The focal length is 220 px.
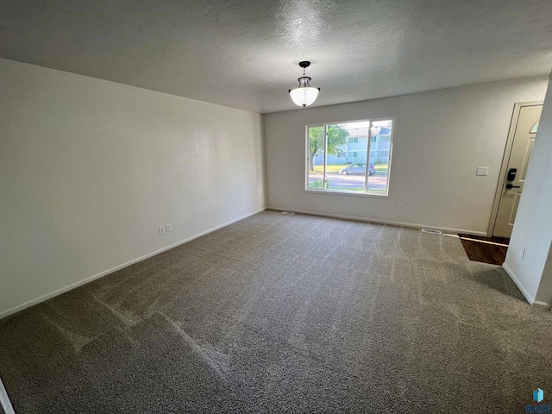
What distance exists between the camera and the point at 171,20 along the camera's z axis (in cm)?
151

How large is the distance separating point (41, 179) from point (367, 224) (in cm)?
485

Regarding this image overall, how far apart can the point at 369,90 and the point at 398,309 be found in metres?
3.17

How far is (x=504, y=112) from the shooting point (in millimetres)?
3205

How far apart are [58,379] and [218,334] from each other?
108cm

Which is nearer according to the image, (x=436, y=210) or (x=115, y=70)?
(x=115, y=70)

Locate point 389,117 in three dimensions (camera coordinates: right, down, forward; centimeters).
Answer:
(209, -164, 400)

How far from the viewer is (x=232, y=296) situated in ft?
7.61

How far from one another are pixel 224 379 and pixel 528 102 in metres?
4.97

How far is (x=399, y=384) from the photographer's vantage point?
1.39 metres

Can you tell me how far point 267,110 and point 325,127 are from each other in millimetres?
1348

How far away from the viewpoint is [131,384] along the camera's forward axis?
1451 mm

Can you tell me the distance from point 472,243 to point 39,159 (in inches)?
224

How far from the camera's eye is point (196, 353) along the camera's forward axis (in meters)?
1.66

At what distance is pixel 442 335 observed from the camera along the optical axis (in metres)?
1.75

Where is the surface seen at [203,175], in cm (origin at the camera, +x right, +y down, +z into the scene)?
(-133, -58, 402)

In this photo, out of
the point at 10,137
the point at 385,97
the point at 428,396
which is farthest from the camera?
the point at 385,97

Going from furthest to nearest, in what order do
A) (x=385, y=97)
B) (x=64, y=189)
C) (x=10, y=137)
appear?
1. (x=385, y=97)
2. (x=64, y=189)
3. (x=10, y=137)

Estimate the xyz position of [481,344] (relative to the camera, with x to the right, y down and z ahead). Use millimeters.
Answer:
(1562, 1045, 1649)

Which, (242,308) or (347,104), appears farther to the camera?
(347,104)

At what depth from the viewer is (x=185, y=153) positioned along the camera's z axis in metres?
3.63

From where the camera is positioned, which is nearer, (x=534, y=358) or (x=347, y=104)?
(x=534, y=358)

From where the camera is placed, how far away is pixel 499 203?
347 centimetres
